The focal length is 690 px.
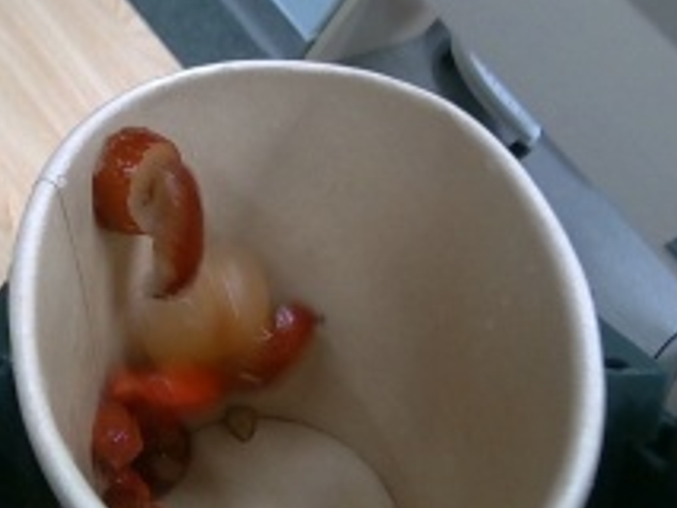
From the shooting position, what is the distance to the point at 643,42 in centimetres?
126.8

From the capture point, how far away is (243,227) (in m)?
0.125

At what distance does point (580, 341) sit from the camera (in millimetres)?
80

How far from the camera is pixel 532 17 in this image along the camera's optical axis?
1.357 meters

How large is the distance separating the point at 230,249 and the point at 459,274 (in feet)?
0.143

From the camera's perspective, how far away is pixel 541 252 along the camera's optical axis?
88mm

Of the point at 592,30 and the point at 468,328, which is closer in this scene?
the point at 468,328

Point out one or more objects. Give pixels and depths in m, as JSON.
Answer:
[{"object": "cup", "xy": [427, 268], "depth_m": 0.111}]

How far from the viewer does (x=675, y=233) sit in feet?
4.459

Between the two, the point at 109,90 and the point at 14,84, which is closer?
the point at 14,84

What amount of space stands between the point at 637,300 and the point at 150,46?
172.9 centimetres

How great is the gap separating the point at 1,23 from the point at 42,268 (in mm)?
405

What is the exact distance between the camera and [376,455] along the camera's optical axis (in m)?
0.143

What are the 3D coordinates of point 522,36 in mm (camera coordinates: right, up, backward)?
(337, 410, -1380)

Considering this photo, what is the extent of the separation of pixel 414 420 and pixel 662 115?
131.2 cm

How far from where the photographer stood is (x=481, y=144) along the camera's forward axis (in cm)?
9.4

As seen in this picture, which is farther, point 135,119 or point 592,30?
point 592,30

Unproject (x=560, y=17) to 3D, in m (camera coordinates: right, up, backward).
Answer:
(0.390, 0.426, -1.329)
